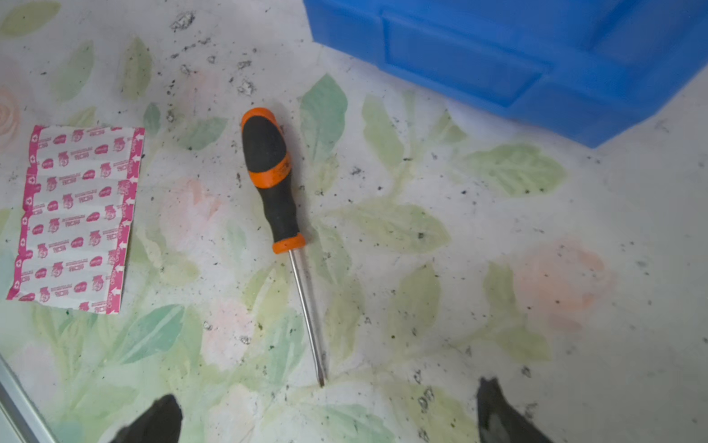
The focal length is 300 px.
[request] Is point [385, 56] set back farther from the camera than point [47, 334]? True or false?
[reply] false
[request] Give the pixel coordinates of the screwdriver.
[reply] [274, 187]
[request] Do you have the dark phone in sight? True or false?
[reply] false
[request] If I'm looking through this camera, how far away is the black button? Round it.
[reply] I can't see the black button here.
